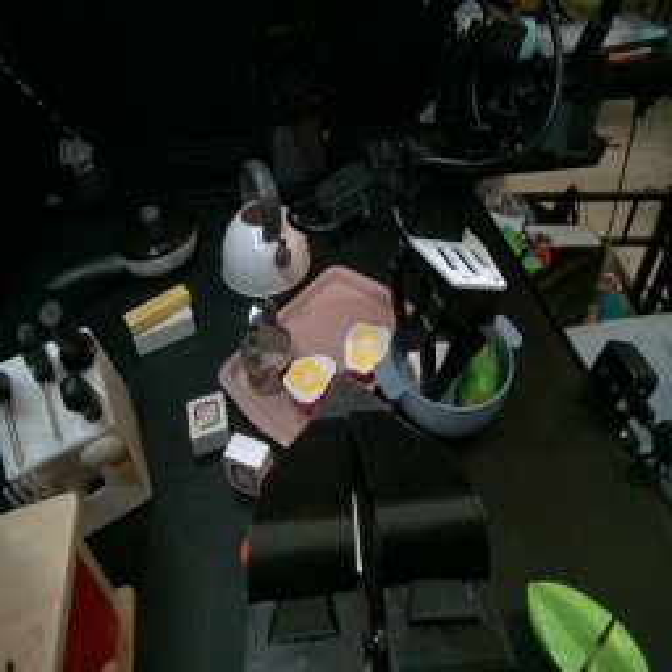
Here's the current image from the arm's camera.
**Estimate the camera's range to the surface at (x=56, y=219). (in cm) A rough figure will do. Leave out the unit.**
73

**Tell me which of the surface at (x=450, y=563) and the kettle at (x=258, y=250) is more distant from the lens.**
kettle at (x=258, y=250)

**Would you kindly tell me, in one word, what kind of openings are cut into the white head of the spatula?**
Slots

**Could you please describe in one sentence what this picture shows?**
A black gripper reaches over a dark table set with toy-like kitchen items, including a kettle, a lidded pan, a pink tray, a blue-grey pot and a block holding utensils.

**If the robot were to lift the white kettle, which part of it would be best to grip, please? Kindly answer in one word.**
Handle

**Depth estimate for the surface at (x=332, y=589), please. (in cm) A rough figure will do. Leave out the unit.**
6

